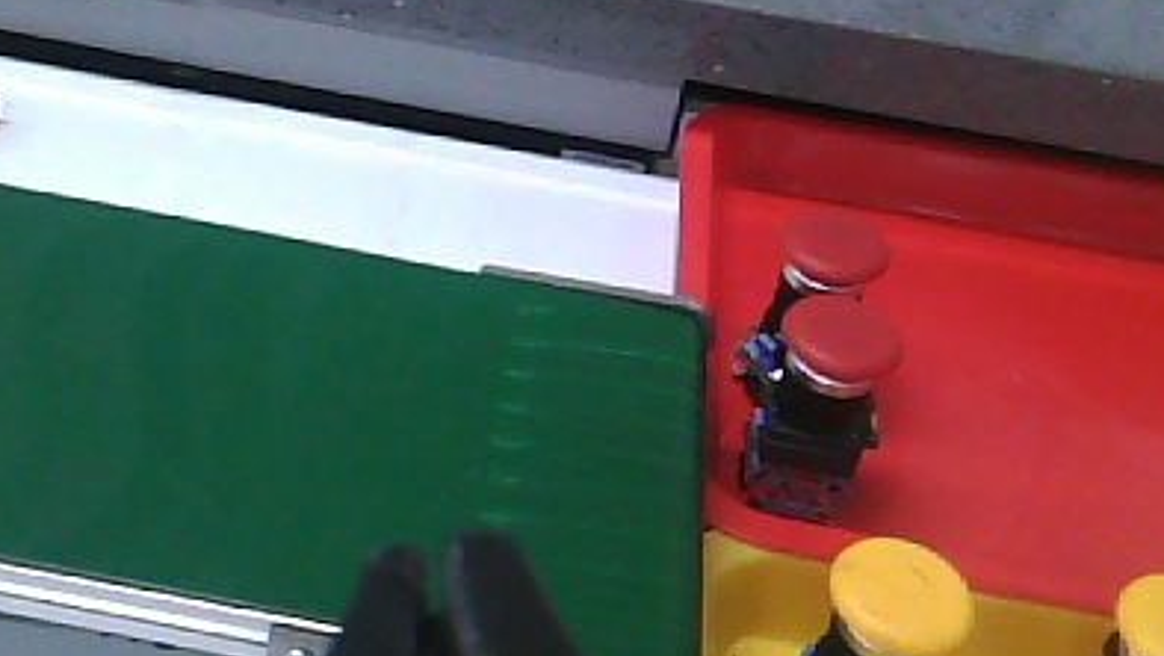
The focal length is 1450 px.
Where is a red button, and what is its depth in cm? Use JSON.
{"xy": [837, 338], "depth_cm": 46.3}
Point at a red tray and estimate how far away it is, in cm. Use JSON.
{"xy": [1138, 382], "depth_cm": 57.5}
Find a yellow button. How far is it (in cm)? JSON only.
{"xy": [902, 601], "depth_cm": 38.3}
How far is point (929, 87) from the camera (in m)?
0.598
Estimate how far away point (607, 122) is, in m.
0.653
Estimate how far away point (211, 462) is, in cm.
40.8
